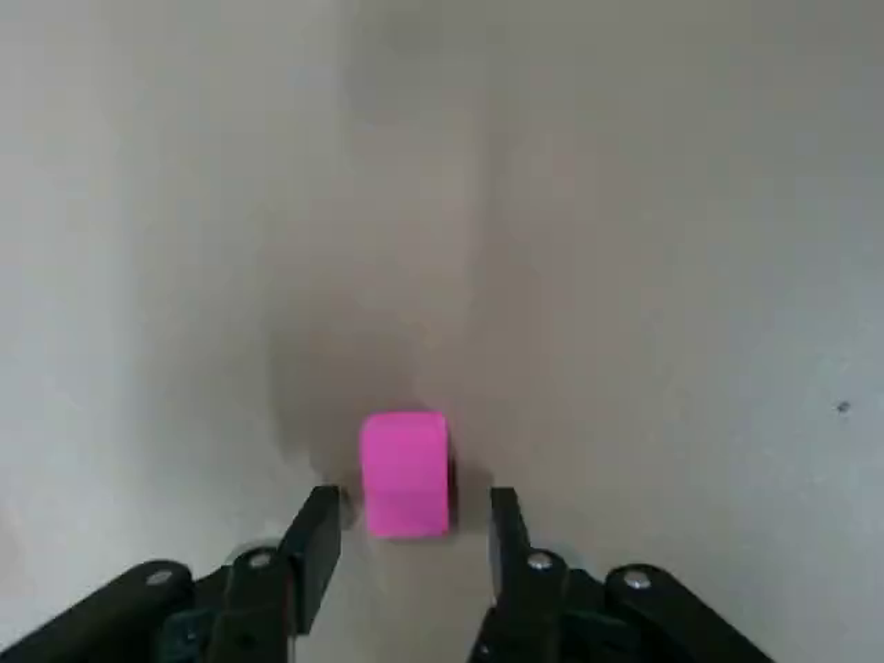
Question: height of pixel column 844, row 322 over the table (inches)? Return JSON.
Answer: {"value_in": 0.0}

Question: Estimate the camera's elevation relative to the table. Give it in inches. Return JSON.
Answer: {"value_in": 5.9}

